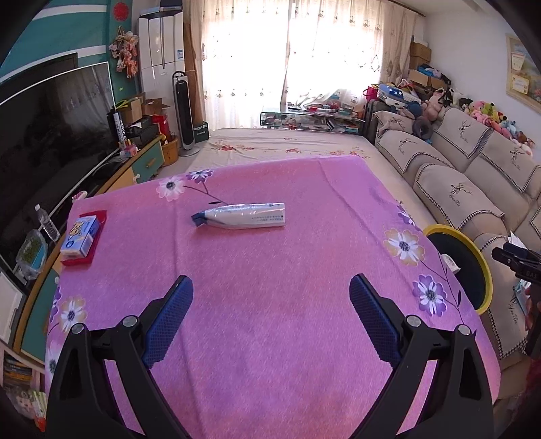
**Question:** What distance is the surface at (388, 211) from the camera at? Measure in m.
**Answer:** 0.313 m

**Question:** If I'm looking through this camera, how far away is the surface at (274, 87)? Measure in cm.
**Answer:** 223.2 cm

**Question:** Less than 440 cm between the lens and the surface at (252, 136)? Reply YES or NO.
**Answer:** YES

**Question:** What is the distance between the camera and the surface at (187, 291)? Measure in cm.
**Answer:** 10.4 cm

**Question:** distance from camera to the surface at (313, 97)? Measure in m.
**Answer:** 2.310 m

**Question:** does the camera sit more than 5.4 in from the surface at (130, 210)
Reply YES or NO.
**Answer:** YES

